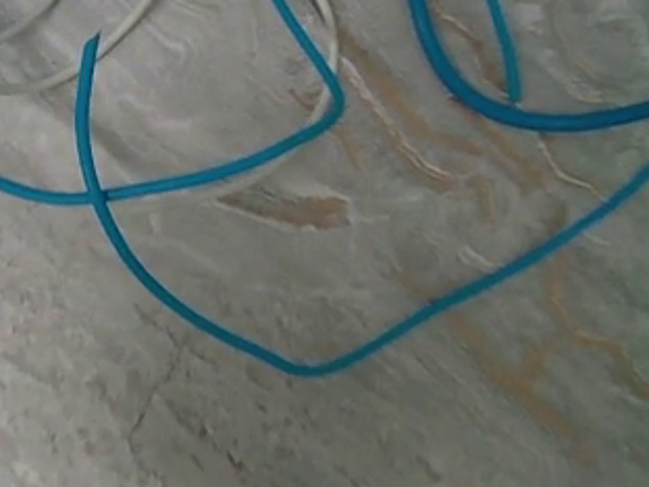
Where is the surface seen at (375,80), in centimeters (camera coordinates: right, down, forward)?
(0.9, -2.9, 14.7)

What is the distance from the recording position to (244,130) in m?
0.143

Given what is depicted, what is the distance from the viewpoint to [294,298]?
5.69 inches

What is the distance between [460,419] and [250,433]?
0.037 metres

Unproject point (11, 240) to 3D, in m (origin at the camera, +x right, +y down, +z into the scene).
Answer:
(-0.055, -0.001, 0.138)

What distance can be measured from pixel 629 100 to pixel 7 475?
0.129m

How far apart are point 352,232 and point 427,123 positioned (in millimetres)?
24

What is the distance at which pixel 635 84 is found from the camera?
0.153 metres

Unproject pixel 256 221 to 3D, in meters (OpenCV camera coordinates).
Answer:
(-0.012, -0.004, 0.144)

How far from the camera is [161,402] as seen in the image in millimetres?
141

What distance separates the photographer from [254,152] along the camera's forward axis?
5.66 inches

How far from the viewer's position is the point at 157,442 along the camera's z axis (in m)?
0.141

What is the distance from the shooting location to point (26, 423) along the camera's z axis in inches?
5.42

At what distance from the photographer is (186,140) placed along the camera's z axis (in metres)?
0.142

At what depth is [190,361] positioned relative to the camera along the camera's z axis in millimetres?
142

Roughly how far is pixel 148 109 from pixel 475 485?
88mm

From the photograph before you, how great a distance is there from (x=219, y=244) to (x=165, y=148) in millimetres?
19

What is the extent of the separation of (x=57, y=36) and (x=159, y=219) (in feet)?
0.123
